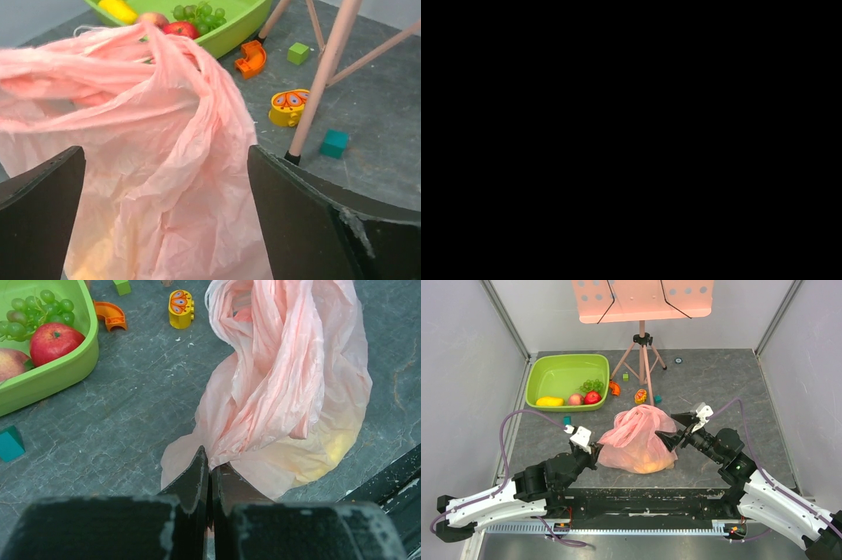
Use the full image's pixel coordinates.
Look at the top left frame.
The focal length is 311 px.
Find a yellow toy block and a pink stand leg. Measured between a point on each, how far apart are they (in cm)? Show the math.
Yellow toy block: pixel (288, 106), depth ~ 43.0 cm
Pink stand leg: pixel (332, 50), depth ~ 32.2 cm
Offset across the image ~ 5.6 cm
Depth offset = 43.0 - 32.2 = 10.8 cm
Total distance = sqrt(offset across the image**2 + depth offset**2) = sqrt(5.6**2 + 10.8**2) = 12.2 cm
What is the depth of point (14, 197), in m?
0.084
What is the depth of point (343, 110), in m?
0.452
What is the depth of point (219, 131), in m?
0.194
